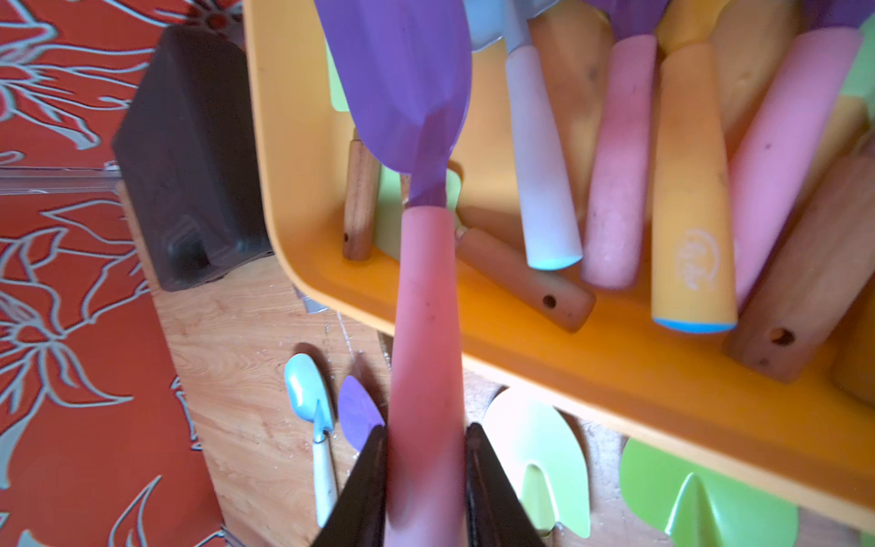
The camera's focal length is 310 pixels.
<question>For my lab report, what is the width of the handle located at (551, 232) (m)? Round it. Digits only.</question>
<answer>0.02</answer>
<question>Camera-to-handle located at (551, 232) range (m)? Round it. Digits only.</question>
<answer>0.15</answer>
